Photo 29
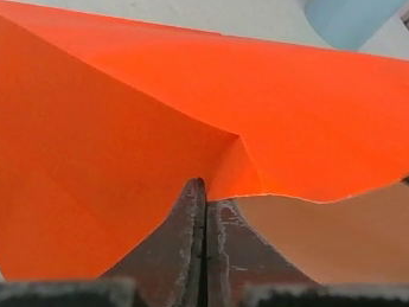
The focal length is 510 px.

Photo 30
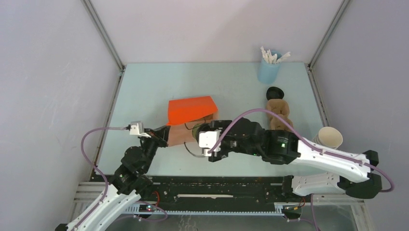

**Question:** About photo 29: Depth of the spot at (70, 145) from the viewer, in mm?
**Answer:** 205mm

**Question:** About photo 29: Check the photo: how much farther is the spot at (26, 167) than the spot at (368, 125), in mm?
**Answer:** 60mm

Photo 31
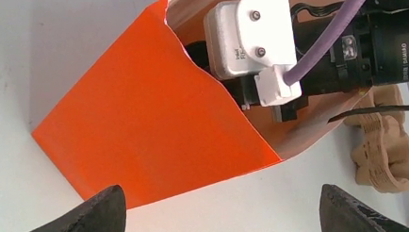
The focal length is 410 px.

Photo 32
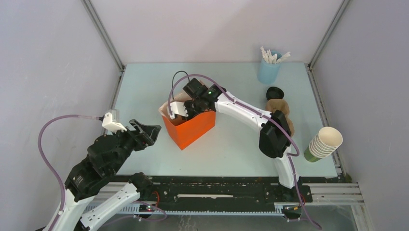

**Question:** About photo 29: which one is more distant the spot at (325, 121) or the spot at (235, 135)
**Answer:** The spot at (325, 121)

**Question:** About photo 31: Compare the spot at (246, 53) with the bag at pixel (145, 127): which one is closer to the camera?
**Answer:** The spot at (246, 53)

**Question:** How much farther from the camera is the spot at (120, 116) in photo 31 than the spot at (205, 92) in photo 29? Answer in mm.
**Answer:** 132mm

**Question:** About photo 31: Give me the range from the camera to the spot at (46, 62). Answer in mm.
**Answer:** 452mm

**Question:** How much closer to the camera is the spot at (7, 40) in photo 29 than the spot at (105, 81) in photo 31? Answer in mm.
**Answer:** 54mm

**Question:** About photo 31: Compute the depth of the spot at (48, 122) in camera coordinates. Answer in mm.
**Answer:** 377mm

